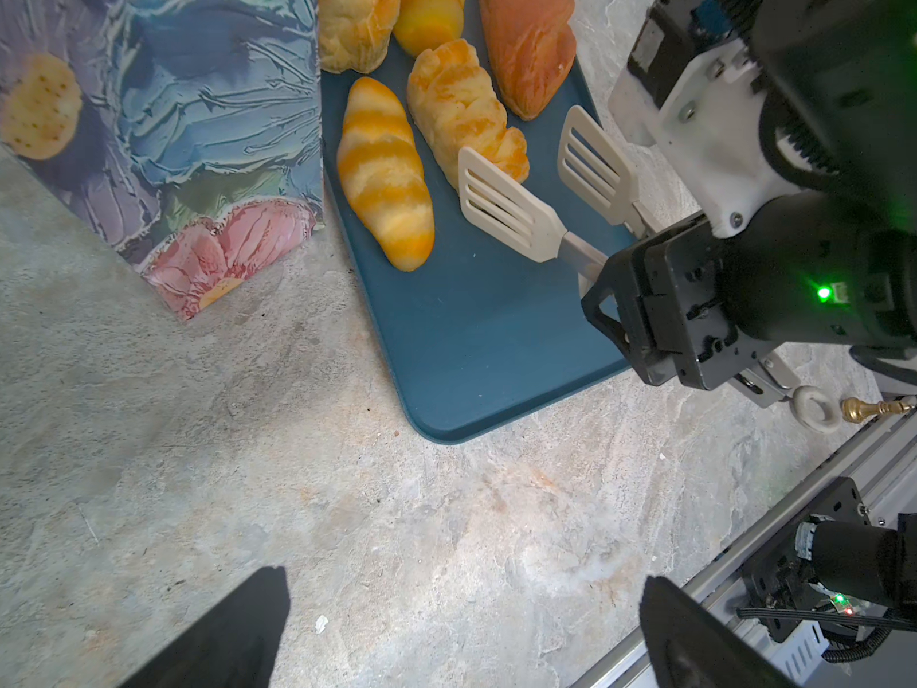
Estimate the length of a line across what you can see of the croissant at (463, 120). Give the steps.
Actual size ~ 6.0 cm
Opposite edges: (426, 142), (499, 101)
Size in pixels = sqrt((499 - 426)**2 + (142 - 101)**2) = 84 px
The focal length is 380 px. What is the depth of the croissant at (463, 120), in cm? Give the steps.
Distance = focal length * actual size / size in pixels = 380 * 6.0 / 84 = 27.1 cm
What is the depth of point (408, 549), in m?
0.265
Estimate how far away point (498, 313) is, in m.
0.313
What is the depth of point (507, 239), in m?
0.259
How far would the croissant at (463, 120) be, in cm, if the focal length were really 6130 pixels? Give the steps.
Distance = focal length * actual size / size in pixels = 6130 * 6.0 / 84 = 437.9 cm
